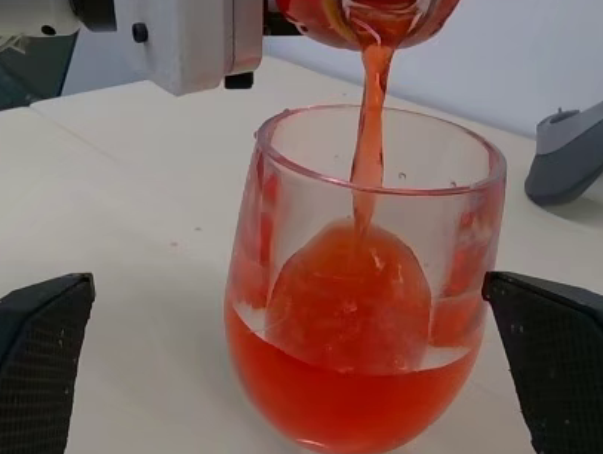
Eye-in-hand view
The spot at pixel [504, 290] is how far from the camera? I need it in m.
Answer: Depth: 0.10m.
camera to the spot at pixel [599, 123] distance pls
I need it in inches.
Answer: It's 19in away.
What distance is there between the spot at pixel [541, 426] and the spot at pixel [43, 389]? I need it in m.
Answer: Just about 0.07m.
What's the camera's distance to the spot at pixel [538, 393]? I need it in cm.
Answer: The camera is 9cm from the spot at pixel [538, 393].
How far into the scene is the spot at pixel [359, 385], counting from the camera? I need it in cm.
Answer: Roughly 15cm.
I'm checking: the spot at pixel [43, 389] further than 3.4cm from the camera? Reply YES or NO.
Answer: YES
